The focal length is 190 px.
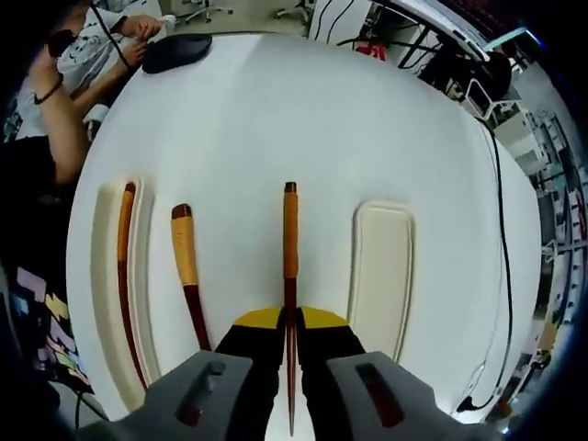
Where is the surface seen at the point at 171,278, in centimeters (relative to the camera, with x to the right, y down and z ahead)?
(-8.5, 4.1, 11.5)

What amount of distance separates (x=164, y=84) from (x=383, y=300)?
0.986 ft

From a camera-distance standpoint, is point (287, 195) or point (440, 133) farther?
point (440, 133)

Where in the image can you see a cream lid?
(382, 277)

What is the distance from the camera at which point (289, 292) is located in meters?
0.120

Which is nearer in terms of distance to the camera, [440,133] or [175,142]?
[175,142]

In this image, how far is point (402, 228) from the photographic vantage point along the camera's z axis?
0.450ft

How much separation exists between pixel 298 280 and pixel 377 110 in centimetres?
17.4

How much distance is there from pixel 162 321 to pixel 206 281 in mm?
54

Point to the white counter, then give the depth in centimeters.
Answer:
[304,120], 14.5 centimeters

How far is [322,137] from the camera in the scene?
0.144 meters

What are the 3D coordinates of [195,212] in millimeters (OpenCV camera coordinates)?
(-67, -6, 124)

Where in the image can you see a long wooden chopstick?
[290,242]

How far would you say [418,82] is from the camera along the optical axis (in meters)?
0.183

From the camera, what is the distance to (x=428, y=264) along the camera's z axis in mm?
137

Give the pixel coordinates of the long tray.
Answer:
(102,277)

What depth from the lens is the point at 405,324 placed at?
4.86 inches

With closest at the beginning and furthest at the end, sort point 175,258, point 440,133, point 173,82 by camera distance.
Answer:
point 175,258 → point 173,82 → point 440,133

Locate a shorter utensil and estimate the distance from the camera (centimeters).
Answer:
(187,277), 11.1 centimeters

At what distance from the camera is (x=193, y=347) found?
0.107 m

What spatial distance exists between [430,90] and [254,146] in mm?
281

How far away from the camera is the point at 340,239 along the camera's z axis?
13.2 cm
